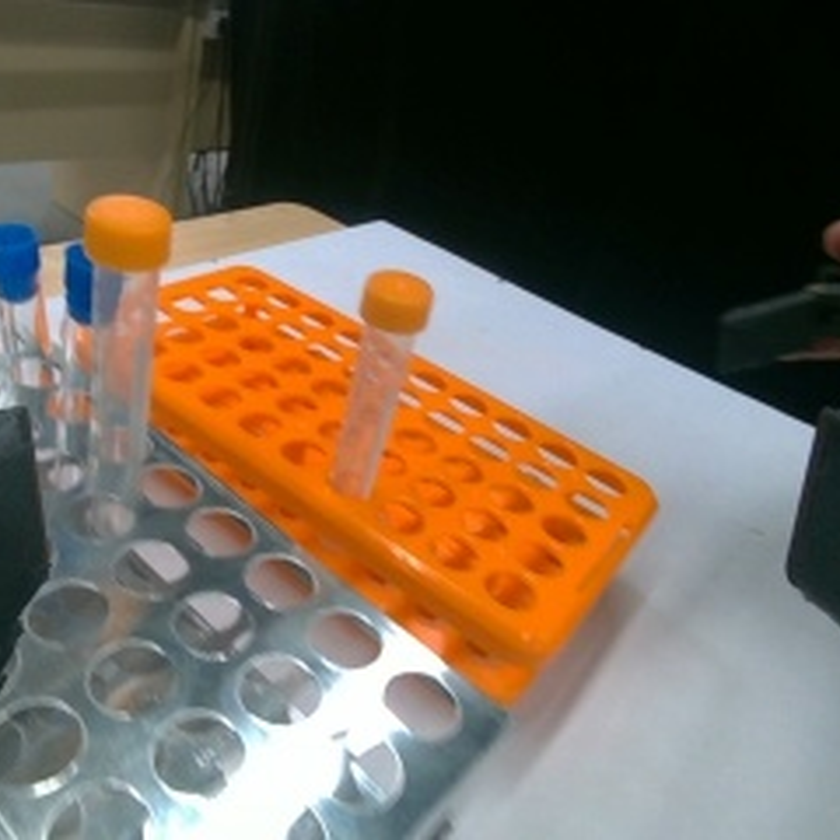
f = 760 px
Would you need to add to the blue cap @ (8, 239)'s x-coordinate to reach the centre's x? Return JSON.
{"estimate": "yes"}
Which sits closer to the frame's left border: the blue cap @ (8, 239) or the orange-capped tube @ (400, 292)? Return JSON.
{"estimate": "the blue cap"}
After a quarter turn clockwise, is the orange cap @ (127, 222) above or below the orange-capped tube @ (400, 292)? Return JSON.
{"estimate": "above"}
